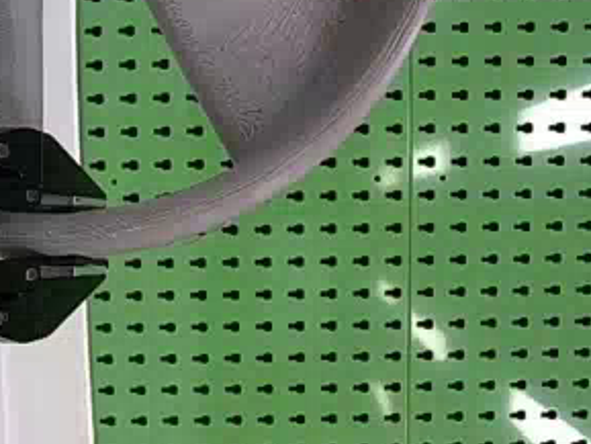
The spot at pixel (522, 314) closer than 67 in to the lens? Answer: yes
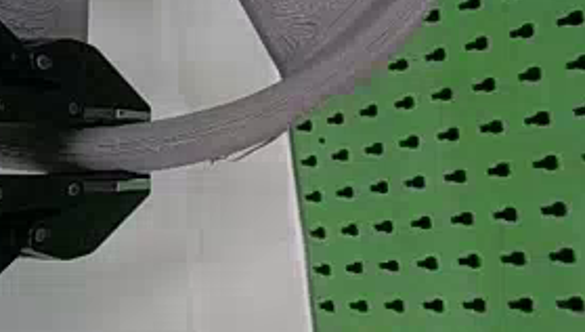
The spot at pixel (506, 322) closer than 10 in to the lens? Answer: no
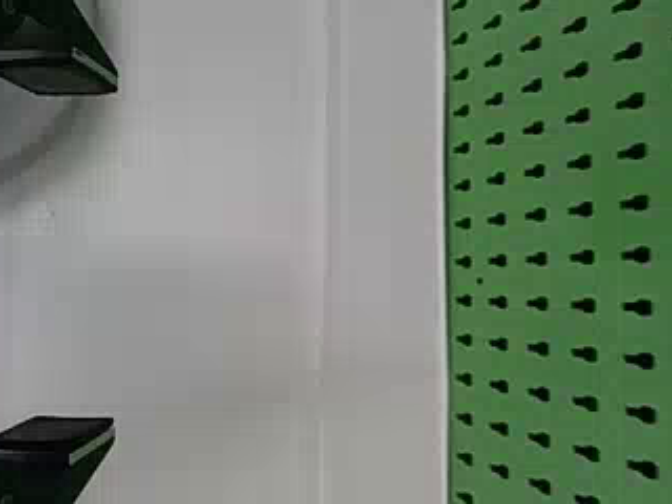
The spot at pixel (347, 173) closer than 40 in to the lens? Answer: yes
